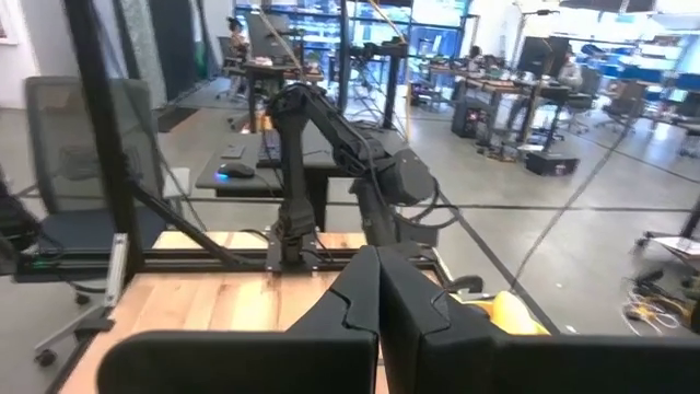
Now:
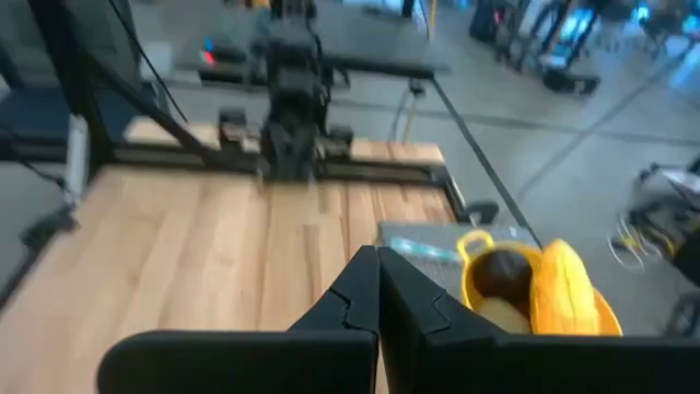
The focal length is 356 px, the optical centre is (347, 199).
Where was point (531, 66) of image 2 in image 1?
[512, 155]
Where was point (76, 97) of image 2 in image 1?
[120, 214]
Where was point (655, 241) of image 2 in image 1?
[669, 309]
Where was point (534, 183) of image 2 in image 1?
[534, 261]
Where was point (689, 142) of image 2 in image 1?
[677, 210]
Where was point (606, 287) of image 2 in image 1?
hidden
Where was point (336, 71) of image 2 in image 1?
[333, 178]
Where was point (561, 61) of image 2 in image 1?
[539, 148]
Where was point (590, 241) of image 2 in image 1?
[601, 314]
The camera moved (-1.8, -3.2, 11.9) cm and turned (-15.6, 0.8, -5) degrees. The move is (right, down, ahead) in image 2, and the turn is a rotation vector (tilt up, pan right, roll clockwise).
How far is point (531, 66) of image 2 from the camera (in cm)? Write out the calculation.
Same point in image 1: (512, 155)
Lens distortion: small
Corrected for the turn = (512, 155) rotated by (15.6, -0.8, 5) degrees = (525, 67)
Parallax in x = 525 - 531 = -6 px, too small to triangulate
Depth by eye ≈ 426.5 cm
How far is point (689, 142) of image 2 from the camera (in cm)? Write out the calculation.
Same point in image 1: (677, 210)
Lens distortion: small
Corrected for the turn = (677, 210) rotated by (15.6, -0.8, 5) degrees = (676, 141)
Parallax in x = 676 - 689 = -13 px
Pixels from centre = 676 - 347 = 329 px
Depth = (focal length · move right - pixels from centre · move ahead) / parallax = (356 · (-1.8) - 329 · 11.9) / (-13) = (-640.8 - 3915.1) / (-13) = -4555.9 / (-13) = 350.5 cm
